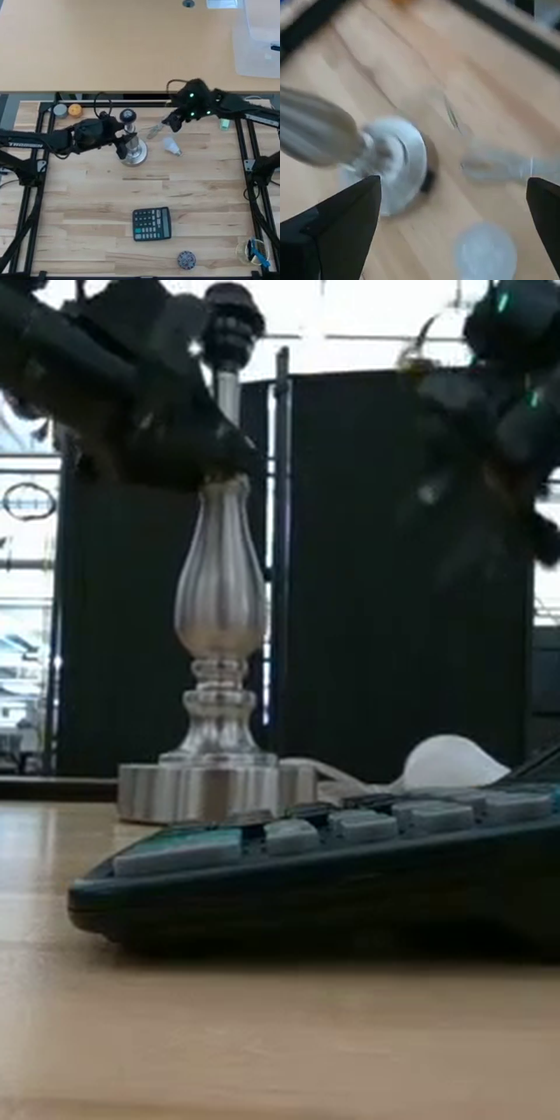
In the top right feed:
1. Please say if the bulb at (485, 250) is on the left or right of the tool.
Right.
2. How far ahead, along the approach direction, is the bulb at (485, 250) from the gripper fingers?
10.9 cm.
